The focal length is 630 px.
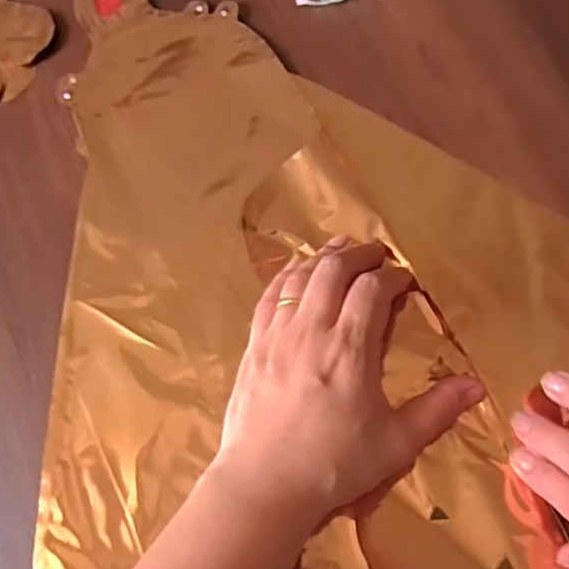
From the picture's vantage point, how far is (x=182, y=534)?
10.07 inches

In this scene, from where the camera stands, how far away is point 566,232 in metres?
0.339

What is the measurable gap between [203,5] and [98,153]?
0.115 m

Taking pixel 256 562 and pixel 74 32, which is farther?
pixel 74 32

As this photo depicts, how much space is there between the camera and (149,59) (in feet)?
1.366

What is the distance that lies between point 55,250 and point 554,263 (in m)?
0.278

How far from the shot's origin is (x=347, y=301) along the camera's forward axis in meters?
0.294

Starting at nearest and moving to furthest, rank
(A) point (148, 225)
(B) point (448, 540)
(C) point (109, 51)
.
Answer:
1. (B) point (448, 540)
2. (A) point (148, 225)
3. (C) point (109, 51)

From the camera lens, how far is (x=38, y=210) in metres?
0.395

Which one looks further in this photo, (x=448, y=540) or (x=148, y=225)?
(x=148, y=225)

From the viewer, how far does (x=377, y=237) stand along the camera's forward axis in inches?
13.80

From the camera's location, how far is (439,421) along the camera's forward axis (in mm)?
291

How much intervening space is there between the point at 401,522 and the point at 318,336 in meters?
0.102

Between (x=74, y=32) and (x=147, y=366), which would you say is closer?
(x=147, y=366)

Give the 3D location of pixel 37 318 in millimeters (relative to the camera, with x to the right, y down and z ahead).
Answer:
(-131, 21, 365)

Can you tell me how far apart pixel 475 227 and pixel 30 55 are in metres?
0.290

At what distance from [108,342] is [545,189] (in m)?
0.255

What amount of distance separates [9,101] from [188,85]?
0.107 meters

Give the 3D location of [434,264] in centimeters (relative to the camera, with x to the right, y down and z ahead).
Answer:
(8.3, -1.0, 33.9)

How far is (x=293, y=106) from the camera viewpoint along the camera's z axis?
1.280ft

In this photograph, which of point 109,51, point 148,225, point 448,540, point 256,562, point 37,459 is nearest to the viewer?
point 256,562

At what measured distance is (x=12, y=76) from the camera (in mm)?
430

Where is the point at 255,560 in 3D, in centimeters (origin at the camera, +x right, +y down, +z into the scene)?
(-1.2, 11.7, 25.5)
